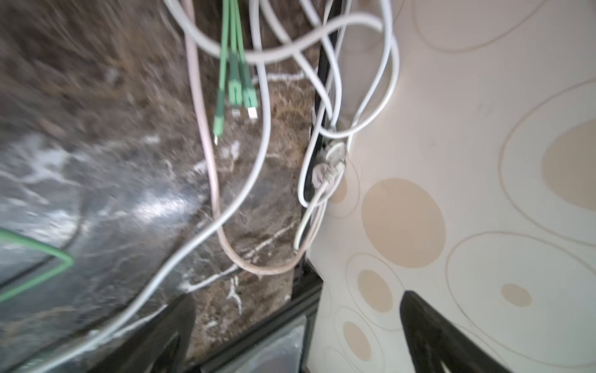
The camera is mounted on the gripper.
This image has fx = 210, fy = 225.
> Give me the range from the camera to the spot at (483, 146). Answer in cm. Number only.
17.9
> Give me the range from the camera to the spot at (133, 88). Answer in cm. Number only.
13.5
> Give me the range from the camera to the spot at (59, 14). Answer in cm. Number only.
10.8
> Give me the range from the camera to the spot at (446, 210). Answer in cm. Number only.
21.1
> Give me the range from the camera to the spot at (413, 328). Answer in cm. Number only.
8.3
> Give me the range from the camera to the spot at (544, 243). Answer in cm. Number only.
16.0
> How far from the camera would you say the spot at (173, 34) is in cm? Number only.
13.7
